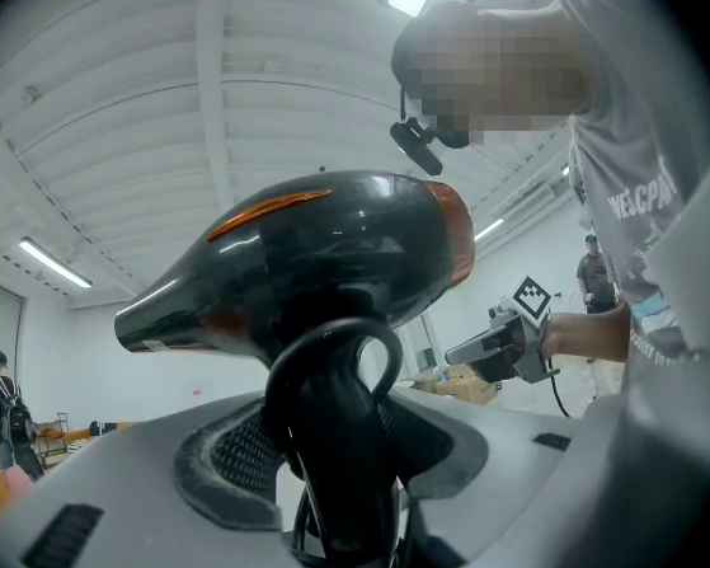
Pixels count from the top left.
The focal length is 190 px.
1. In this picture, how far from the camera is point (197, 360)?
2.23 meters.
2. In this picture, how far from the camera is point (278, 145)?
1.30 meters.
3. In this picture, how far from the camera is point (174, 370)?
1.99 meters.
4. In this picture, how far from the camera is point (484, 210)?
3.10 meters.
5. In this picture, how far from the camera is point (415, 361)?
3.72 meters.
6. In this picture, how far from the camera is point (201, 182)?
1.29 meters.
7. How far is point (484, 210) from point (219, 388)?
5.32 meters.
8. What's the straight distance from point (278, 145) over to point (174, 370)?
3.29 meters.
